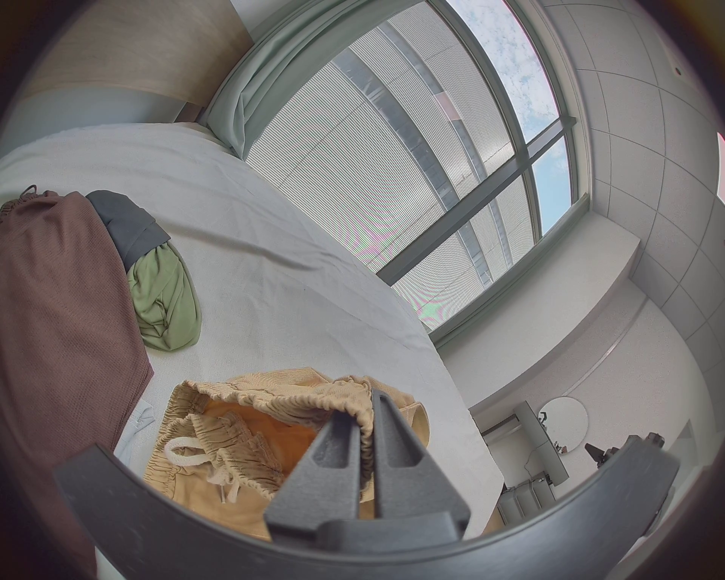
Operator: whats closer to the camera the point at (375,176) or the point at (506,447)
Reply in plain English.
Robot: The point at (375,176) is closest.
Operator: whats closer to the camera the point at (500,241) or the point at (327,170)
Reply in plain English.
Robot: The point at (327,170) is closest.
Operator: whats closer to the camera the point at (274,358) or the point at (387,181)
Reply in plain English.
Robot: The point at (274,358) is closest.
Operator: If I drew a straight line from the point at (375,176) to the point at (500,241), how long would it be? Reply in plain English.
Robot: That's roughly 1365 mm.
